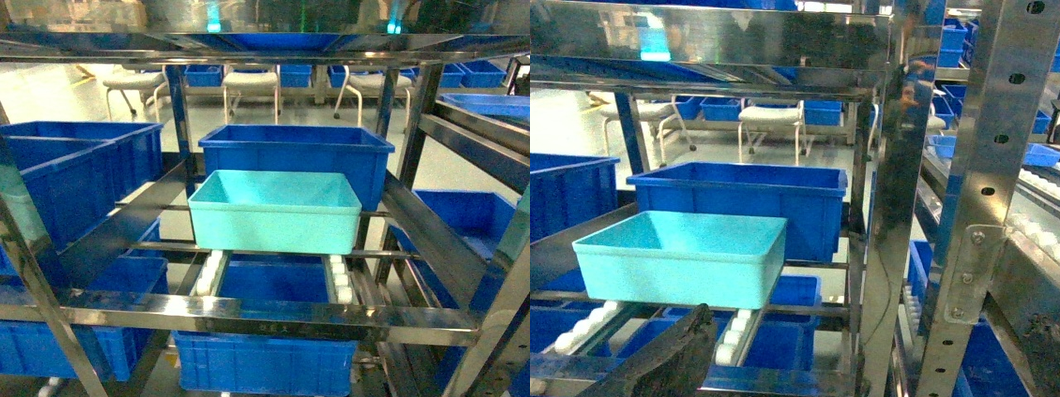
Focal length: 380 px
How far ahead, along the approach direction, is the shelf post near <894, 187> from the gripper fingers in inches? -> 9.0
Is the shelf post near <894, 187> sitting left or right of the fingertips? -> right
